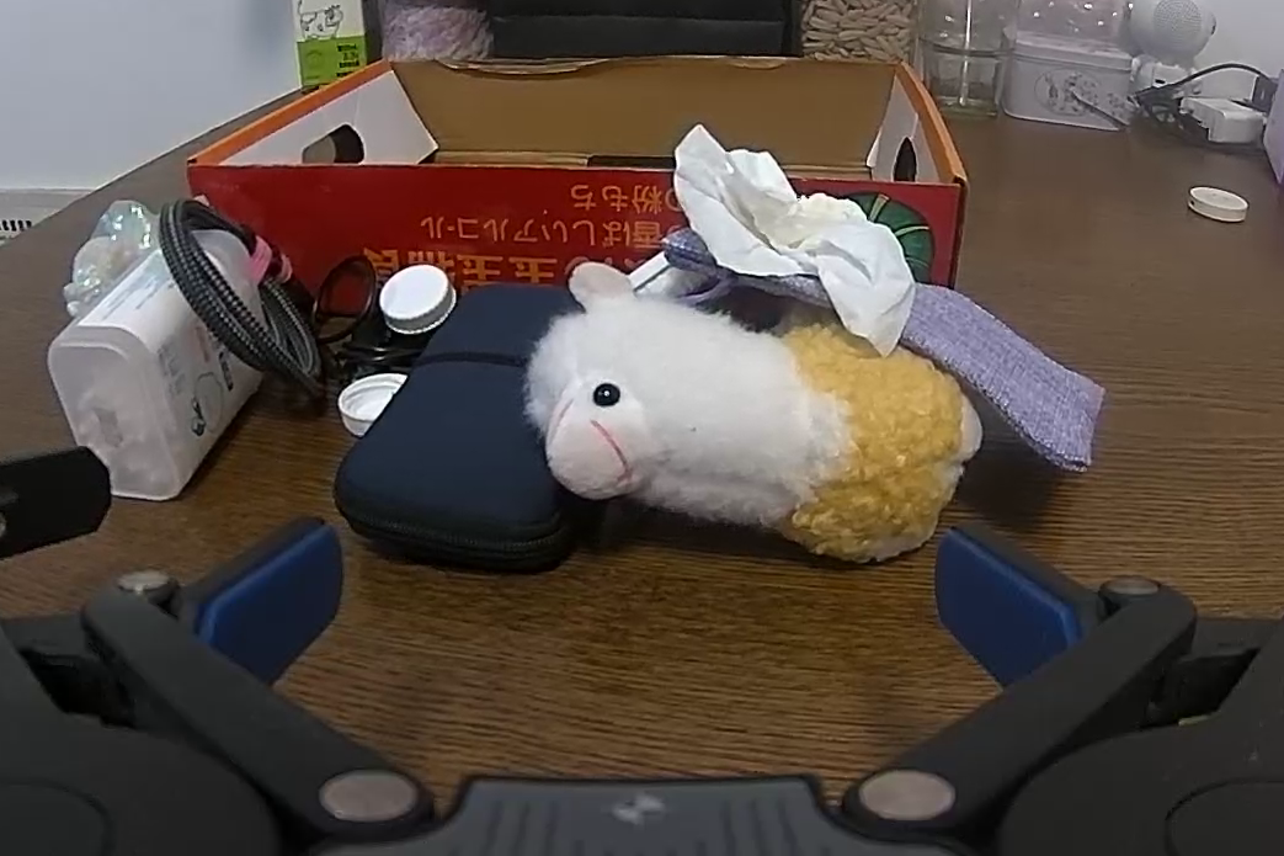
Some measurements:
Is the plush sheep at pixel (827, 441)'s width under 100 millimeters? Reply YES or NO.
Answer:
YES.
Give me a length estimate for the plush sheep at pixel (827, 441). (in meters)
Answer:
0.119 meters.
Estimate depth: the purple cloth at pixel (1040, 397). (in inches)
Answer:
9.5 inches.
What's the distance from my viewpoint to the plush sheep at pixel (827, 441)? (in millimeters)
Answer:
222 millimeters.
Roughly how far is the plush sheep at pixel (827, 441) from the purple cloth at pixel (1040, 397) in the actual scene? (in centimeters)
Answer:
6.9 centimeters.
